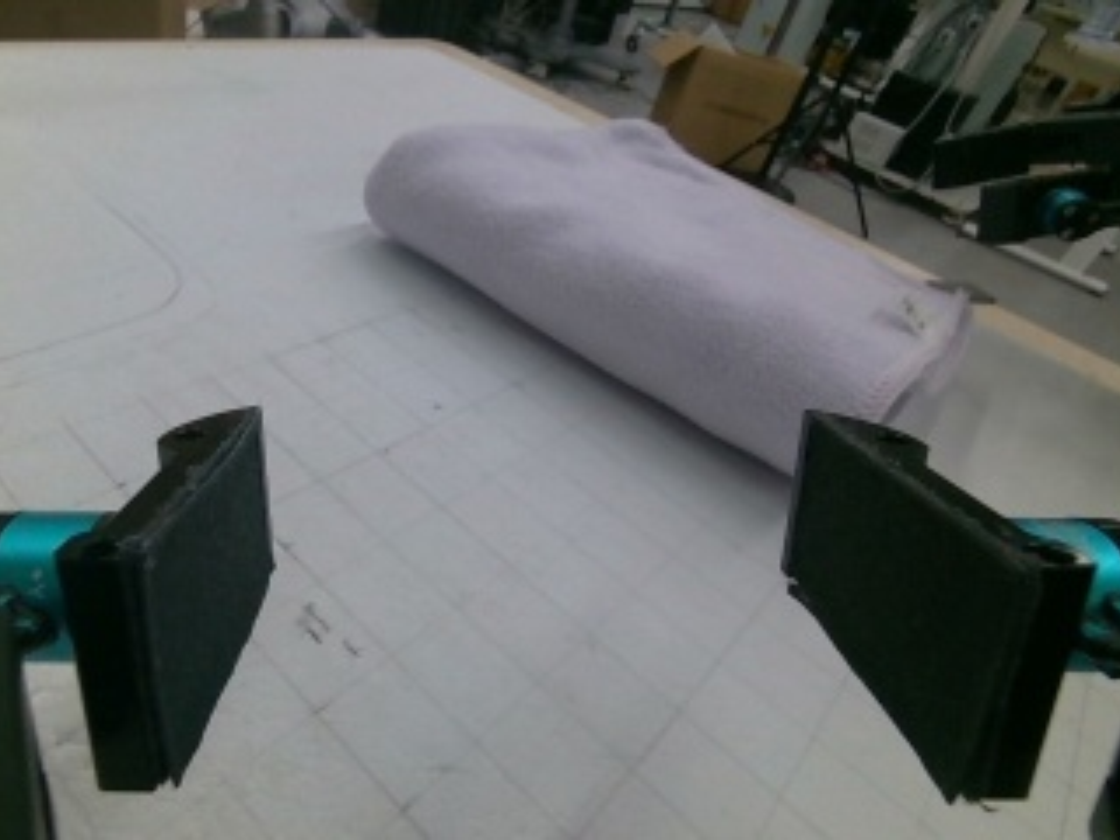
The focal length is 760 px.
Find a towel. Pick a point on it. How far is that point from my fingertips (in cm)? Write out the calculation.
Where the fingertips would meet: at (520, 470), depth ≈ 11.4 cm
Towel: at (747, 316), depth ≈ 22.3 cm
Ahead = object depth - fingertip depth = 22.3 - 11.4 = 10.9 cm
Right of the fingertips ≈ 7.6 cm
Down from the fingertips ≈ -3.8 cm
Straight-line distance = √(ahead² + right² + down²) = √(10.9² + 7.6² + (-3.8)²) = 13.8 cm
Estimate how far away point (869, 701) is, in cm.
17.6
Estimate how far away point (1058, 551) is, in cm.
6.3
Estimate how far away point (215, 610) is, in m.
0.08
